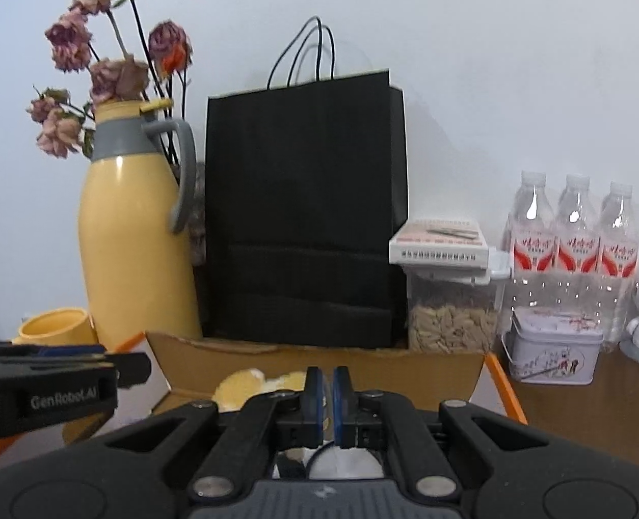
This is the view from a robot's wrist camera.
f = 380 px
Prompt: Do you think the surface at (568, 385) or the surface at (76, 86) is closer to the camera?
Response: The surface at (568, 385)

Prompt: Do you think the surface at (410, 451) or the surface at (607, 343) is closer to the camera?
Response: The surface at (410, 451)

Prompt: Do you think the surface at (50, 413) or the surface at (407, 299) is closer to the camera?
Response: The surface at (50, 413)

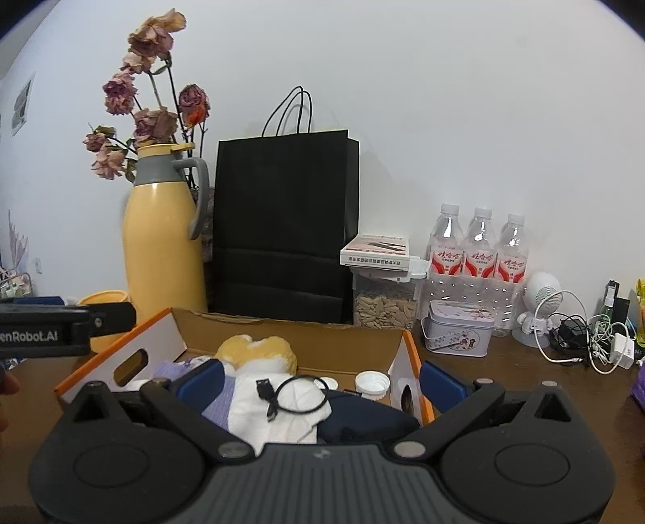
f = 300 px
Prompt: Do you think the surface at (171, 368) or the surface at (381, 144) is closer to the camera?
Response: The surface at (171, 368)

Prompt: Do you think the surface at (338, 290) or the surface at (514, 398) is closer to the camera?
Response: The surface at (514, 398)

